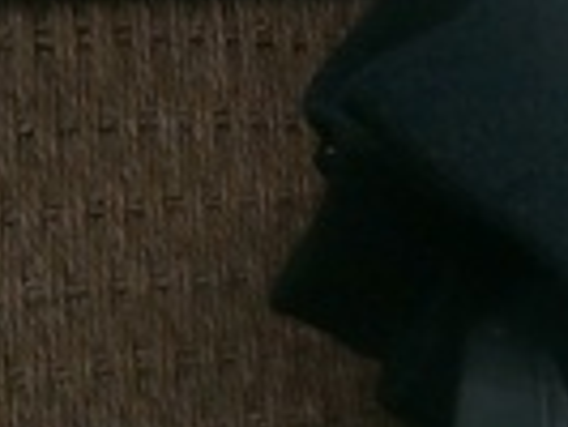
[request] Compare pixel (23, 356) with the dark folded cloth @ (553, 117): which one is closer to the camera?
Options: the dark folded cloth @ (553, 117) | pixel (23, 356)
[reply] the dark folded cloth @ (553, 117)
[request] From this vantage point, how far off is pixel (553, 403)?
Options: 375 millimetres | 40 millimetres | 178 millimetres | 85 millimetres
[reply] 85 millimetres
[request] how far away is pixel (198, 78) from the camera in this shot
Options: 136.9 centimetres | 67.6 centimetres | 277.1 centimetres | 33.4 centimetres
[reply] 33.4 centimetres
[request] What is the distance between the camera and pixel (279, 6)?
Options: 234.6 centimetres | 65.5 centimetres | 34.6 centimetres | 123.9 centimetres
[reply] 34.6 centimetres
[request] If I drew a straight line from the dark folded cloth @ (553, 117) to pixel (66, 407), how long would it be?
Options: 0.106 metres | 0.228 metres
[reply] 0.228 metres
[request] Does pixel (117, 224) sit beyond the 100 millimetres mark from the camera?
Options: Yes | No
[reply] Yes
